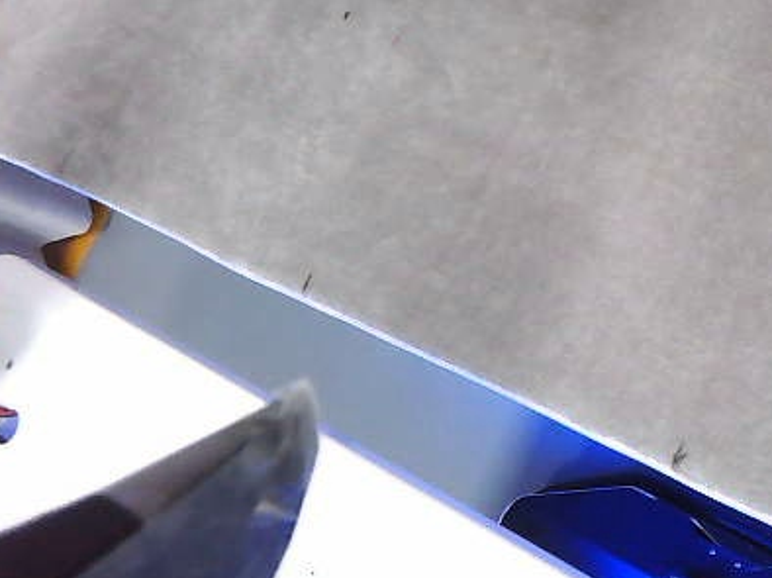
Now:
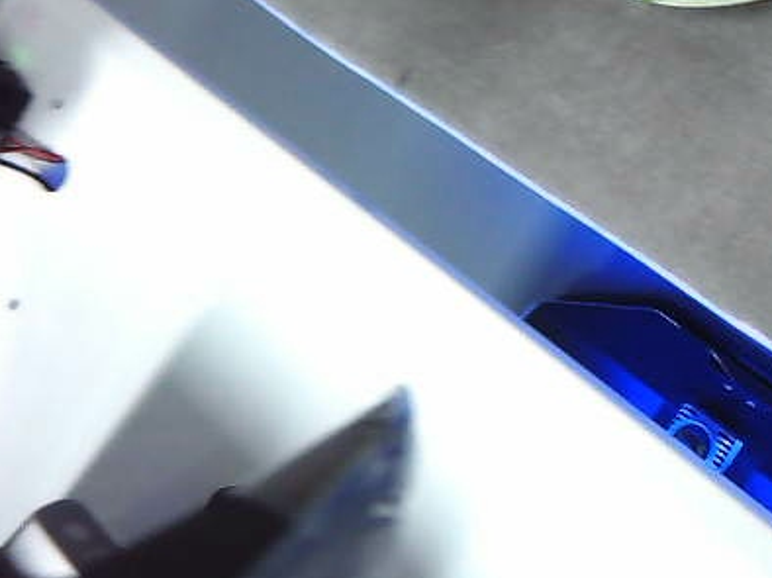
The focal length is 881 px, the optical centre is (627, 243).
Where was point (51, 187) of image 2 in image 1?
[3, 439]
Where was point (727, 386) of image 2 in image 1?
[712, 552]
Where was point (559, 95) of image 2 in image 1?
[435, 273]
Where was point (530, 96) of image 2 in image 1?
[411, 279]
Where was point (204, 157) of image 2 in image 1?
[141, 383]
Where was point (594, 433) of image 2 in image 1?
[490, 565]
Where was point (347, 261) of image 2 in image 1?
hidden
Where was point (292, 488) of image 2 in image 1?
on the gripper
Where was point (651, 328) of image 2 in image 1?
[629, 505]
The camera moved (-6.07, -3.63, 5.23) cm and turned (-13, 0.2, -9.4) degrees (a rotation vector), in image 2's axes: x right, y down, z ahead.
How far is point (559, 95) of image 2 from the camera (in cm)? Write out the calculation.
Same point in image 1: (435, 273)
Lens distortion: small
With the camera's turn undone = (435, 273) rotated by (13, -0.2, 9.4) degrees = (442, 39)
Disparity in x = 442 - 559 = -117 px
Pixels from centre = 442 - 627 = -185 px
Depth = (focal length * move right - pixels from centre * move ahead) / disparity = (881 * (-6.07) - (-185) * 5.23) / (-117) = (-5347.67 - (-967.55)) / (-117) = -4380.12 / (-117) = 37.4 cm
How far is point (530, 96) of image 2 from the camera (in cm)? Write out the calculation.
Same point in image 1: (411, 279)
Lens distortion: small
With the camera's turn undone = (411, 279) rotated by (13, -0.2, 9.4) degrees = (417, 41)
Disparity in x = 417 - 530 = -113 px
Pixels from centre = 417 - 627 = -210 px
Depth = (focal length * move right - pixels from centre * move ahead) / disparity = (881 * (-6.07) - (-210) * 5.23) / (-113) = (-5347.67 - (-1098.3)) / (-113) = -4249.37 / (-113) = 37.6 cm
